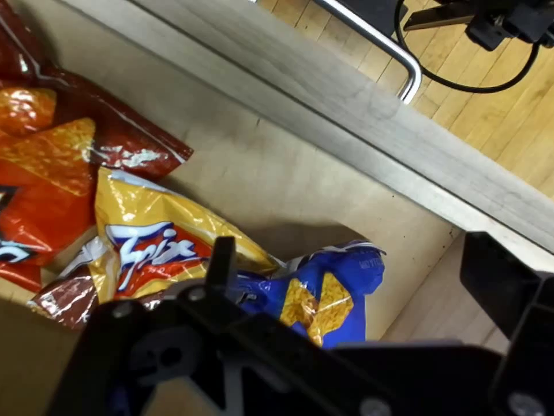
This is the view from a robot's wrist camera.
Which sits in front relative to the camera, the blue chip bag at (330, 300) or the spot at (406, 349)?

the spot at (406, 349)

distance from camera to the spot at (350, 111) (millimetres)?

164 millimetres from the camera.

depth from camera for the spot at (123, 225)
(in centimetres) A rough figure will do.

Maybe 22 centimetres.

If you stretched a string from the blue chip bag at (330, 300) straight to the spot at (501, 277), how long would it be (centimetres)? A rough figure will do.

The distance is about 13 centimetres.

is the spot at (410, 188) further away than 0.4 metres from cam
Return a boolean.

false

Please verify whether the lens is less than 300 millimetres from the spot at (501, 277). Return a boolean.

true

